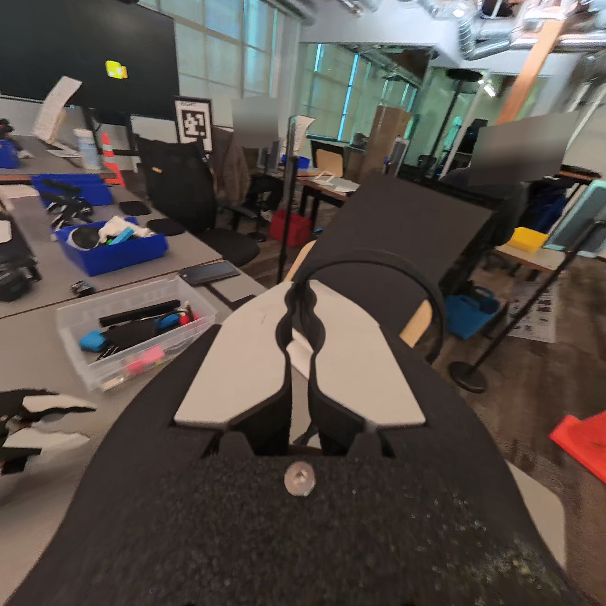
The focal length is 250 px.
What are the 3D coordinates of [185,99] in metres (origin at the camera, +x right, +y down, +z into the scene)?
(-0.747, -1.295, 1.616)

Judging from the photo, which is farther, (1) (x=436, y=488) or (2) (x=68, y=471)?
(2) (x=68, y=471)

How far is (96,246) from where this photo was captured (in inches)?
33.22

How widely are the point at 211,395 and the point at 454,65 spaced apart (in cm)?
674.2

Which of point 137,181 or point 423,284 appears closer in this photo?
point 423,284

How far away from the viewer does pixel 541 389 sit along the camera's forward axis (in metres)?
1.759

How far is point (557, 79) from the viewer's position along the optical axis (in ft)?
12.908

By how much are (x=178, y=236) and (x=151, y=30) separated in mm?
3298

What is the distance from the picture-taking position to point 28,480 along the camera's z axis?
0.416 m

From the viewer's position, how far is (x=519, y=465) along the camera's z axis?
130.2 centimetres

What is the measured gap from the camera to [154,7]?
149.19 inches

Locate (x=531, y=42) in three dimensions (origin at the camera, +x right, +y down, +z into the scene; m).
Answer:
(3.036, -3.455, 3.375)

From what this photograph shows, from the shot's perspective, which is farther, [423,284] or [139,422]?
[423,284]

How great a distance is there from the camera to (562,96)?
4179 mm

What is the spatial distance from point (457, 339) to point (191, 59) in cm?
605.6

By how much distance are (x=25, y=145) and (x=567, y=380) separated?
4.339 meters

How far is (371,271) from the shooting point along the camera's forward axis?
556 millimetres

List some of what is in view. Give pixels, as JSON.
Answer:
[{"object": "thin black looped cable", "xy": [426, 288]}]
